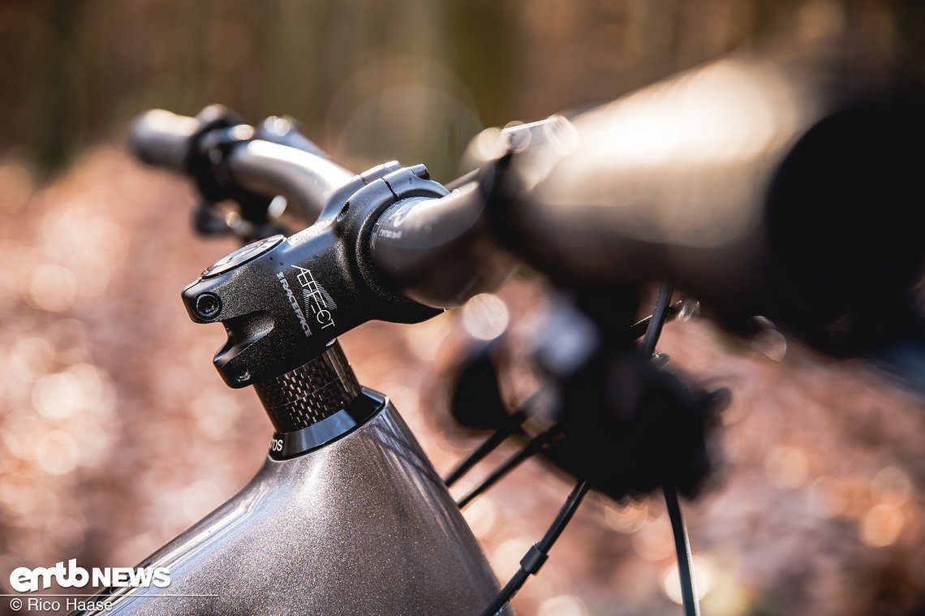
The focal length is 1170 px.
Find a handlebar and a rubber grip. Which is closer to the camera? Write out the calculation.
Handlebar: at (242, 156), depth ≈ 63.5 cm
Rubber grip: at (163, 139), depth ≈ 70.8 cm
Compare the depths: 63.5 < 70.8
Closer: handlebar
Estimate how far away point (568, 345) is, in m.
0.38
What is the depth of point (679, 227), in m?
0.32
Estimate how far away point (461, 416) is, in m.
0.54
